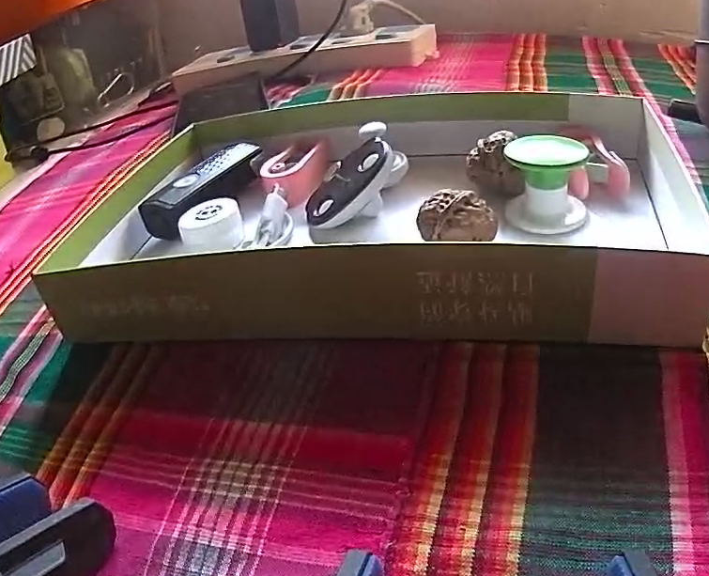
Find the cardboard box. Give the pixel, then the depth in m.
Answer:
[477,301], 0.166 m

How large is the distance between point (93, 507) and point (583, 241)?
19.2 centimetres

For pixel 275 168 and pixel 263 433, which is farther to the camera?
pixel 275 168

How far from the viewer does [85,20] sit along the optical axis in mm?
551

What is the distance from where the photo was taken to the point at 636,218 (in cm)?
22.0

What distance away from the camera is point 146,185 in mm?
280

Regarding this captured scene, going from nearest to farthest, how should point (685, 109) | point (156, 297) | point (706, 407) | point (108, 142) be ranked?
point (706, 407)
point (156, 297)
point (685, 109)
point (108, 142)

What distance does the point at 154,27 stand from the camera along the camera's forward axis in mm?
664

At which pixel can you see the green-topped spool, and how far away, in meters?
(543, 163), 0.203 meters

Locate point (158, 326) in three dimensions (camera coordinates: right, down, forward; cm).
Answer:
(-7.2, 1.1, 20.4)

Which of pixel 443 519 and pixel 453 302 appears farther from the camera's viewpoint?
pixel 453 302

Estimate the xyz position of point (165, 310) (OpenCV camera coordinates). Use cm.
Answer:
(-6.7, 0.5, 19.8)

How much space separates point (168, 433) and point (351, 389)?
6.1cm

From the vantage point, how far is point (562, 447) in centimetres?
13.8

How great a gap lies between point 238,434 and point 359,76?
14.70 inches

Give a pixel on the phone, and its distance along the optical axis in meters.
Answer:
[227, 95], 0.466 meters

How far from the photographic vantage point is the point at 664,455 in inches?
5.08

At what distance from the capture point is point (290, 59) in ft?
1.67

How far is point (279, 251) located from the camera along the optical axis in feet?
0.57

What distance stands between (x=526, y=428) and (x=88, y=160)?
444mm
